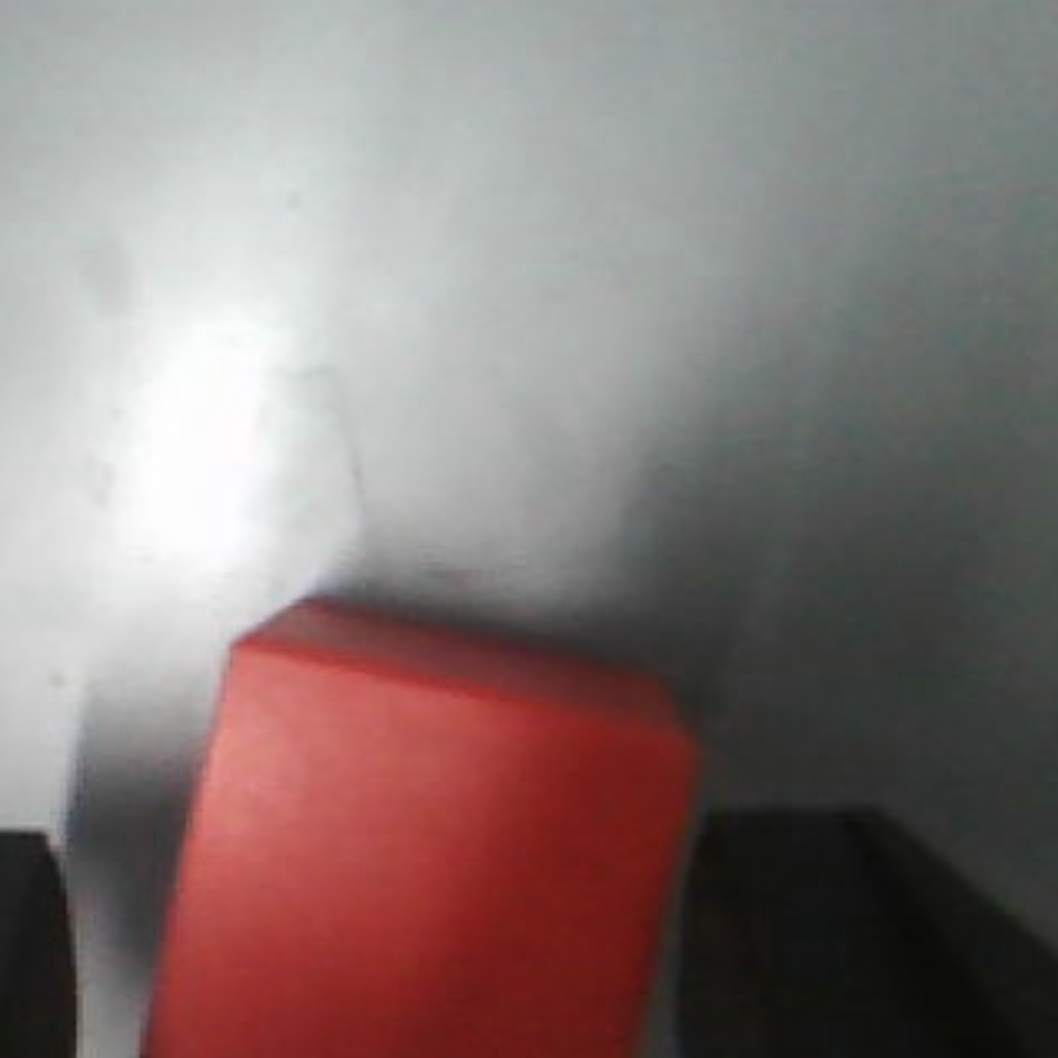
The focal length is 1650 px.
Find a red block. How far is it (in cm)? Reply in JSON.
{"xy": [427, 860], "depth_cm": 11.4}
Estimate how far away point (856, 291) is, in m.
0.16
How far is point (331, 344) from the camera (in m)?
0.17
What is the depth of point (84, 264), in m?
0.17
